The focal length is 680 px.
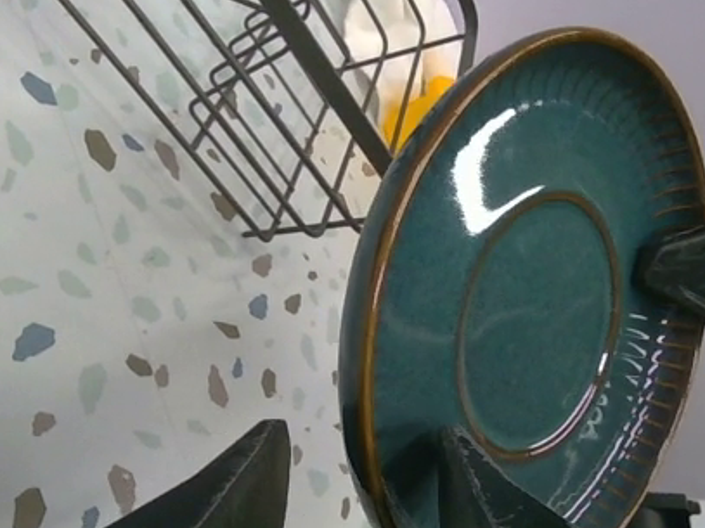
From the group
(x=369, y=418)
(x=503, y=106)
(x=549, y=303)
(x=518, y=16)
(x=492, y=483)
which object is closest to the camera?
(x=492, y=483)

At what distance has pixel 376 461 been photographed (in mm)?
125

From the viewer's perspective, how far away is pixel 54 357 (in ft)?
0.850

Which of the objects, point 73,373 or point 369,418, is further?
point 73,373

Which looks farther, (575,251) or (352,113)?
(352,113)

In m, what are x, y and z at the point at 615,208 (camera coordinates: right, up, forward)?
(0.074, 0.016, 0.186)

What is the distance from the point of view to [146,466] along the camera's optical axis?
27.7cm

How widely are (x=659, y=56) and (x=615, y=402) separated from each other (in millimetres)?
601

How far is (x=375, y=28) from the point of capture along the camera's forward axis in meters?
0.584

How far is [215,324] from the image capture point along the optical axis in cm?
33.8

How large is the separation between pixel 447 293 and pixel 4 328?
0.174 m

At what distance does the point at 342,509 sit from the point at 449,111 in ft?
0.994

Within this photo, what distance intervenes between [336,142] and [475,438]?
365mm

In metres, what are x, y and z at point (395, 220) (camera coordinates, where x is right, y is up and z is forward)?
(0.008, 0.008, 0.124)

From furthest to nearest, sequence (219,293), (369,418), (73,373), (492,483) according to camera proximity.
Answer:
(219,293) > (73,373) > (369,418) > (492,483)

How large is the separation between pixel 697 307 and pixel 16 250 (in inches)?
9.34

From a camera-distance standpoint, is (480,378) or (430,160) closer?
(430,160)

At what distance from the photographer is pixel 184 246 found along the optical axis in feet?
1.101

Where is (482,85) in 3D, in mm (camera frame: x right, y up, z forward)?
(25, 34, 132)

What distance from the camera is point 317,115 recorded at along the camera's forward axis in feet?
1.606

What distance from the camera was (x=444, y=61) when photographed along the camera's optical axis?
677mm

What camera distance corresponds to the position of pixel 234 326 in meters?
0.349

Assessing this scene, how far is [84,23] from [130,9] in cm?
3.2
